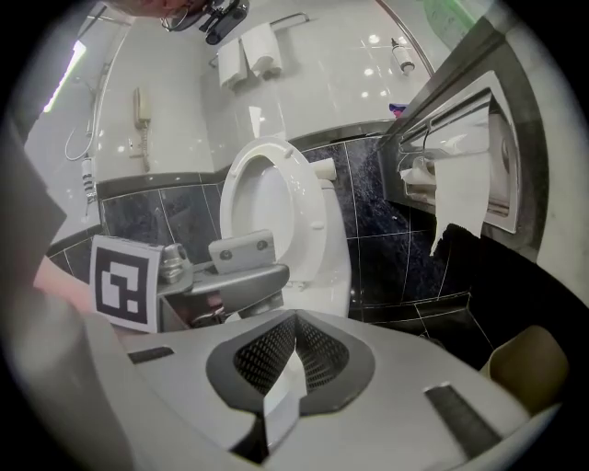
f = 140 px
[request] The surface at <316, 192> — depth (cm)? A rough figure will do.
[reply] 32
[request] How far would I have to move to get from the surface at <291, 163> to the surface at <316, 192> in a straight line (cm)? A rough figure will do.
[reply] 11
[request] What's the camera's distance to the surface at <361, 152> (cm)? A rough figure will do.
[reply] 46
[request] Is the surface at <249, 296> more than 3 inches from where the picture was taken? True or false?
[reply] True.
